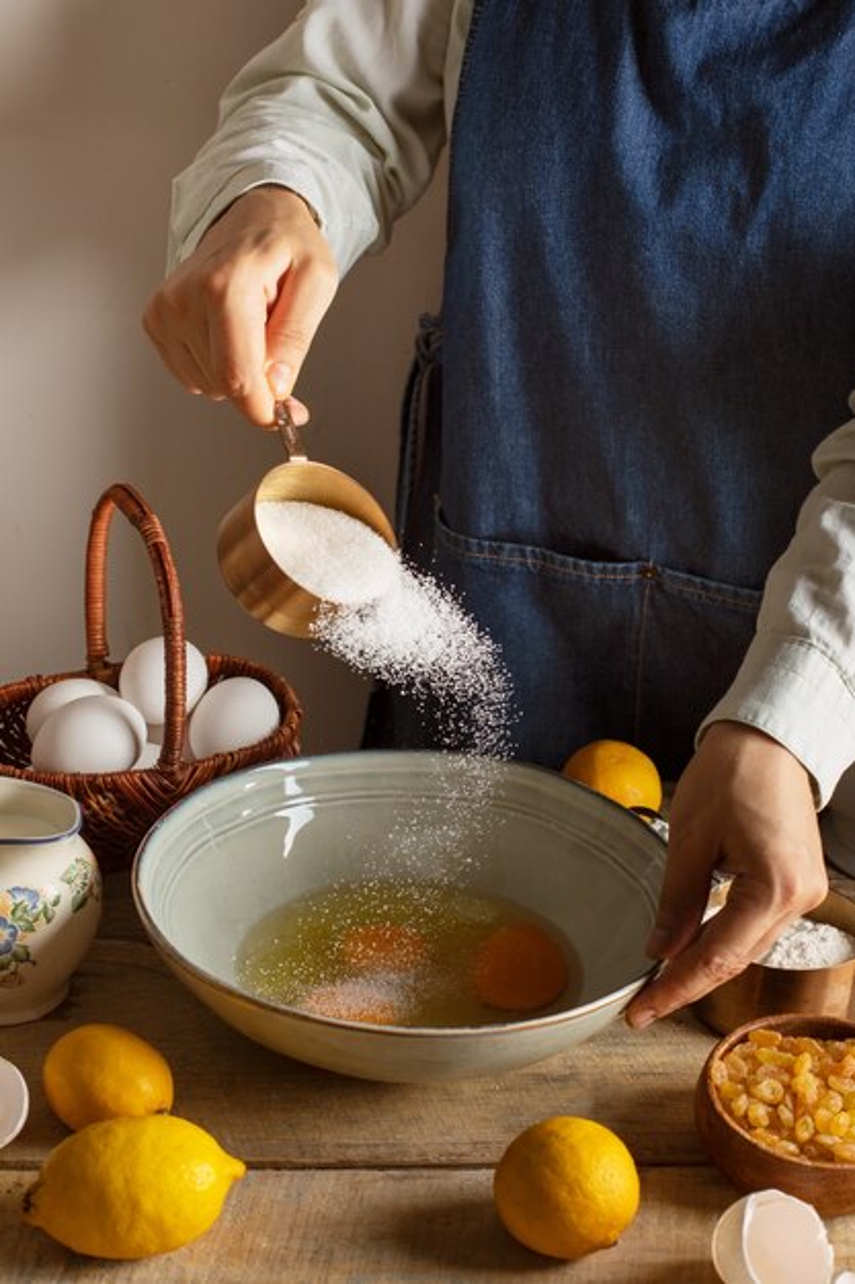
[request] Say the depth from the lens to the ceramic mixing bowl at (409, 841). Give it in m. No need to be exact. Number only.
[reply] 1.14
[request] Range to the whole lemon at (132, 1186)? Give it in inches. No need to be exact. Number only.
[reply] 36
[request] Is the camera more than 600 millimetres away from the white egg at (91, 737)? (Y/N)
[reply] Y
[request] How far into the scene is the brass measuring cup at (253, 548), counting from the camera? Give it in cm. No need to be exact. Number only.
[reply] 115
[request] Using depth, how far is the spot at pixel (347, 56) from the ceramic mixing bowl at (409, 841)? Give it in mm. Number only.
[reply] 443
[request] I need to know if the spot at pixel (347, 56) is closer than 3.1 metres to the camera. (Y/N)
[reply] Y
